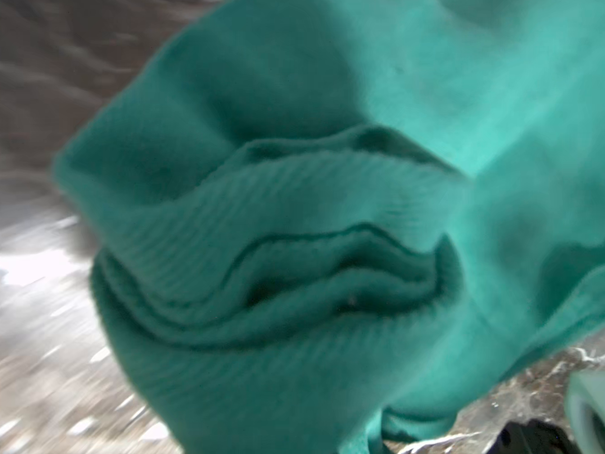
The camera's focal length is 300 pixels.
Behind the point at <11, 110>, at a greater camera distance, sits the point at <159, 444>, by 2.6 inches.
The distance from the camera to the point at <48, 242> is 3.7 inches.
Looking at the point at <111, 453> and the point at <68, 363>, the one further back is the point at <111, 453>.
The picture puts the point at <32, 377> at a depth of 4.2 inches.
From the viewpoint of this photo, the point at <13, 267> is 3.6 inches away.
